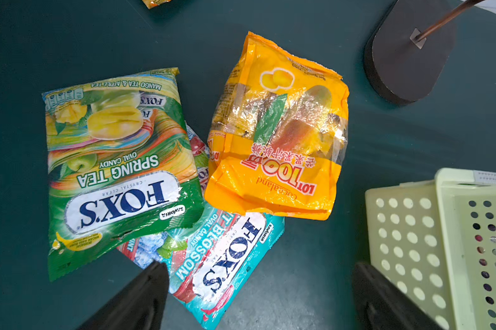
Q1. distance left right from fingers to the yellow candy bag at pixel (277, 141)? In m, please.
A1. right: 0.018 m

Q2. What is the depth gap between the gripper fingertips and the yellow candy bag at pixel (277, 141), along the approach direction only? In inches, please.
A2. about 5.7 in

